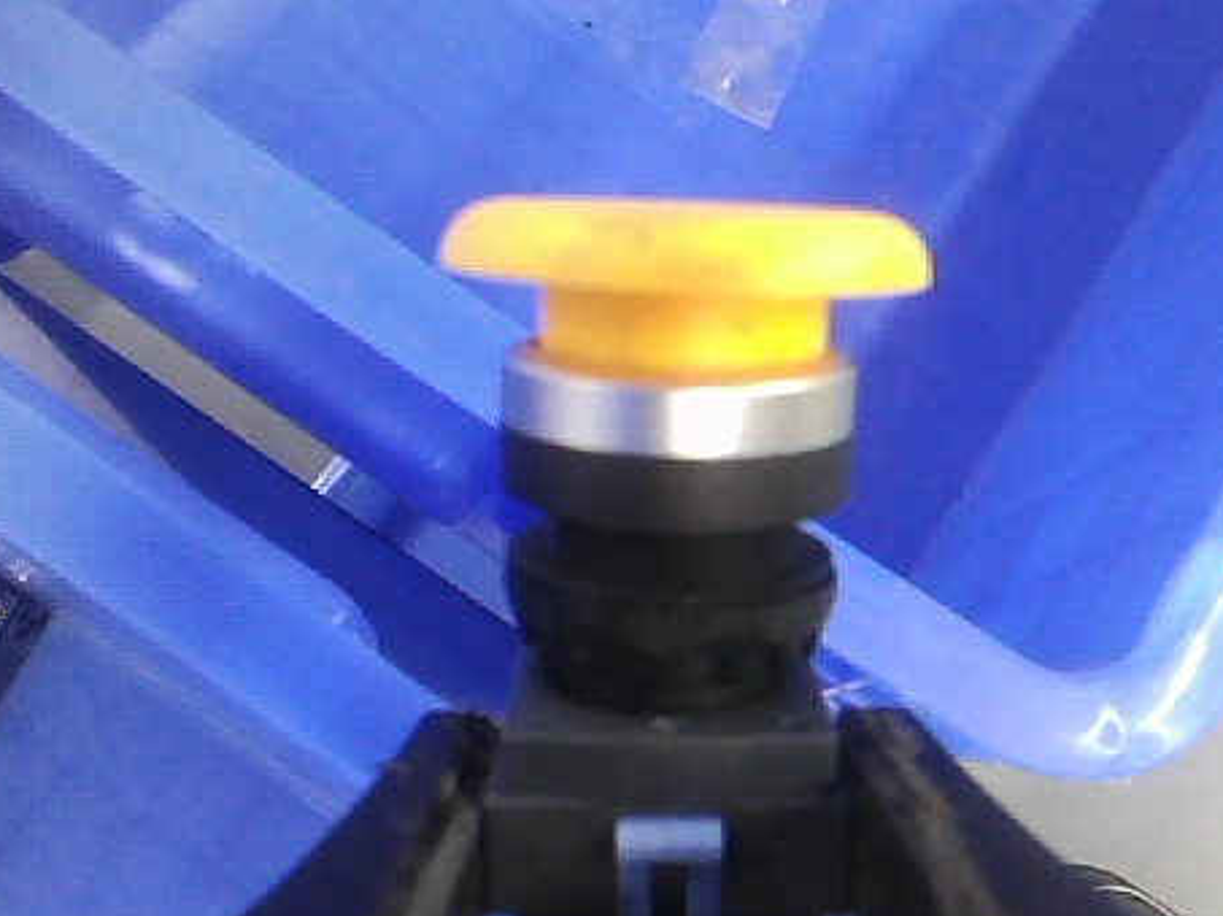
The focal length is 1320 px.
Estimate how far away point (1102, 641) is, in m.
0.211
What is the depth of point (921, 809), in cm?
9.7
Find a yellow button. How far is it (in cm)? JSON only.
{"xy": [665, 287], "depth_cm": 9.8}
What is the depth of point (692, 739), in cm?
10.5
